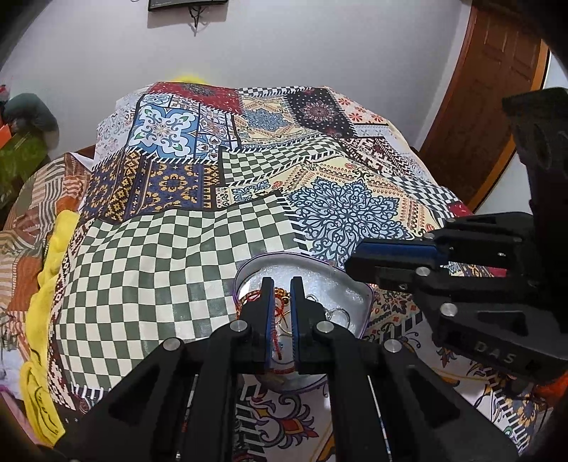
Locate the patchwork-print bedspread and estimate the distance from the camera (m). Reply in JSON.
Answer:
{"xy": [170, 249], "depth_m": 0.183}

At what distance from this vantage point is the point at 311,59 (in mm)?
1017

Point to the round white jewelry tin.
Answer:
(355, 284)

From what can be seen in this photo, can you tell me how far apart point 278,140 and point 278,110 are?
0.652 feet

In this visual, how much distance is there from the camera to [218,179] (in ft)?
1.001

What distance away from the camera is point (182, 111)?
0.344 metres

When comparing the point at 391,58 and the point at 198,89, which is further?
the point at 391,58

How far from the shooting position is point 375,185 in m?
0.260

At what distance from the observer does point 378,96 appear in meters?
1.333

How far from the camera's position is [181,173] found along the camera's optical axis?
293 millimetres

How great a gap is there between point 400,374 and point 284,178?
25.2 centimetres

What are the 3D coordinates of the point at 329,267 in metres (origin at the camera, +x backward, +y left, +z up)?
(-0.161, -0.034, -0.029)

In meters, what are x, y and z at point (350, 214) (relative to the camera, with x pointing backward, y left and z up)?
(-0.227, -0.070, 0.016)

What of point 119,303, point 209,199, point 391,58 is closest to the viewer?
point 119,303

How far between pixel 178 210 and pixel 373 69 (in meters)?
1.612

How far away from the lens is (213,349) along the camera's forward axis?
6.4 cm

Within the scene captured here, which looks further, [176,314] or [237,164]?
[237,164]

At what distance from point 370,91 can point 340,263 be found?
63.80 inches

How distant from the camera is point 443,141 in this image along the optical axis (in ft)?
4.855
